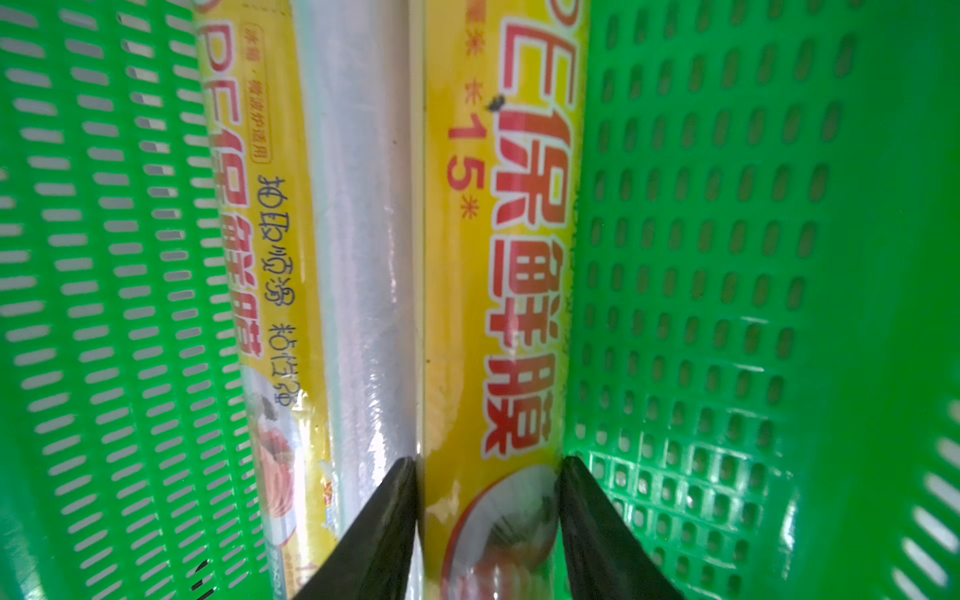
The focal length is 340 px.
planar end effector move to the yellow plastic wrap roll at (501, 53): right: 0.003 metres / up: 0.096 metres
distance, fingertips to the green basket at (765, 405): 0.075 metres
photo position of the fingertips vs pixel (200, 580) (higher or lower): higher
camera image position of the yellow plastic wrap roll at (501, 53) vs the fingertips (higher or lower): higher
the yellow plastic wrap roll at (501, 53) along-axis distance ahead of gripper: 0.008 metres
